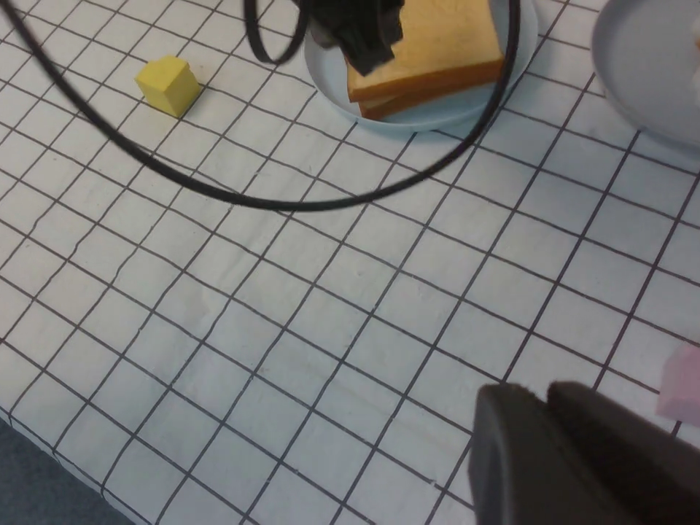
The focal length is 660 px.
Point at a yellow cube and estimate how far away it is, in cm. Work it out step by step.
Position in the image: (168, 82)
Edge pixels: (148, 63), (189, 105)
Span in the image = sqrt((189 - 148)**2 + (105 - 63)**2) = 59 px
Actual span ~ 4.9 cm
Distance from the camera = focal length * actual span / span in the image = 660 * 4.9 / 59 = 54.8 cm
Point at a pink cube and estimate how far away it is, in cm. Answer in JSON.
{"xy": [689, 398], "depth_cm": 36.5}
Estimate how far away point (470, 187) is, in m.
0.493
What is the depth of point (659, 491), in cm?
8.2
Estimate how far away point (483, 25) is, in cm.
49.7
